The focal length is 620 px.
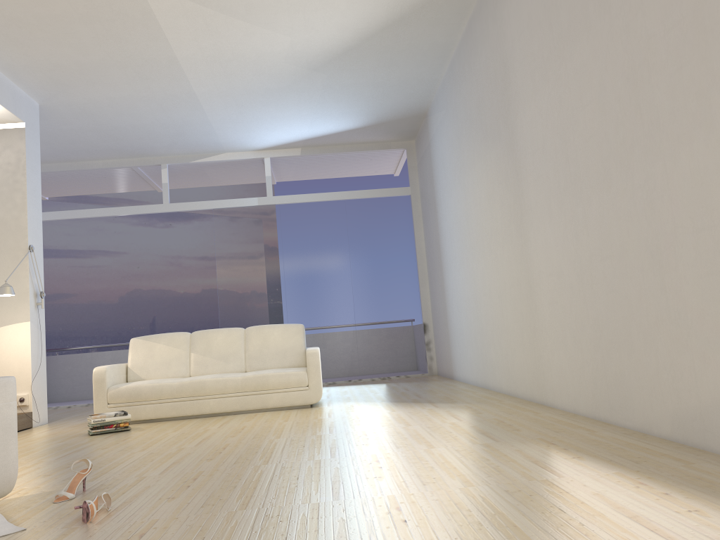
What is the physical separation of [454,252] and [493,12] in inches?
116

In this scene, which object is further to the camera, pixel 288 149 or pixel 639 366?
pixel 288 149

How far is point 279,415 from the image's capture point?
5598mm

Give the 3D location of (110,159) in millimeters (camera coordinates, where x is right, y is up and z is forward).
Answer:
(-3717, 1641, 9299)

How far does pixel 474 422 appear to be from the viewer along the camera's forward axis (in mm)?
4123

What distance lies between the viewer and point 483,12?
550 cm

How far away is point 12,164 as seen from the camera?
21.9 feet

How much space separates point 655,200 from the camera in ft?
9.74

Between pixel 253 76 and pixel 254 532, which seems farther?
pixel 253 76

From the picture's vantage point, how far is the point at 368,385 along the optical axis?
325 inches

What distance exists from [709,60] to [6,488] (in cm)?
344

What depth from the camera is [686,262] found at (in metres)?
2.76

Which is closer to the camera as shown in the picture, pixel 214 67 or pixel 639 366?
pixel 639 366

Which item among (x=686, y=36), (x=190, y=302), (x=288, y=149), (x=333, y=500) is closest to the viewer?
(x=333, y=500)

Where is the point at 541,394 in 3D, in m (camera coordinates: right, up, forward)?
(1.39, -0.95, 4.77)

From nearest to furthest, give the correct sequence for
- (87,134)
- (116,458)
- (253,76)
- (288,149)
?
(116,458) → (253,76) → (87,134) → (288,149)

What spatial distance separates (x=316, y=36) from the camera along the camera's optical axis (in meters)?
6.09

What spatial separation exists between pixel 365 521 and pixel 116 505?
1182 mm

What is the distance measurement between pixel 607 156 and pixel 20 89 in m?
6.10

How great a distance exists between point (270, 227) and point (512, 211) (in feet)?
16.4

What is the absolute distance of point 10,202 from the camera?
21.7ft

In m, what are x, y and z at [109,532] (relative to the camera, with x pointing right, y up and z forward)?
(-0.90, -0.94, 2.23)

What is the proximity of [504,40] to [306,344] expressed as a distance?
549 centimetres
